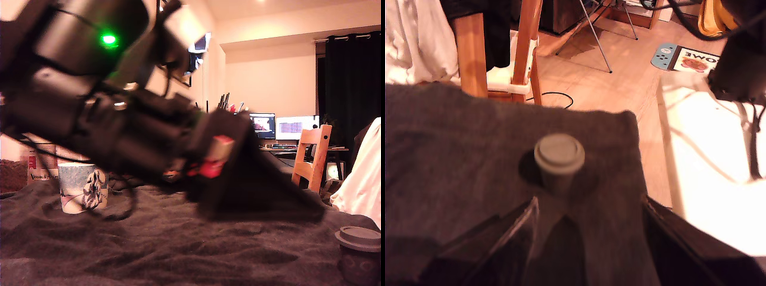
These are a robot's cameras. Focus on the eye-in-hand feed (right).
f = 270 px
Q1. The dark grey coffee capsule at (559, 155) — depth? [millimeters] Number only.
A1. 184

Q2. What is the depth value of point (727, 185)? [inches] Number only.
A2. 8.5

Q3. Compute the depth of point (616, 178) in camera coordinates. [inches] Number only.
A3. 8.3

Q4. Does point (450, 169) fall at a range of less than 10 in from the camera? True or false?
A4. True

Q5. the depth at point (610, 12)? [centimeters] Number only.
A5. 246.6

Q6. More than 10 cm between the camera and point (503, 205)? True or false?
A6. True

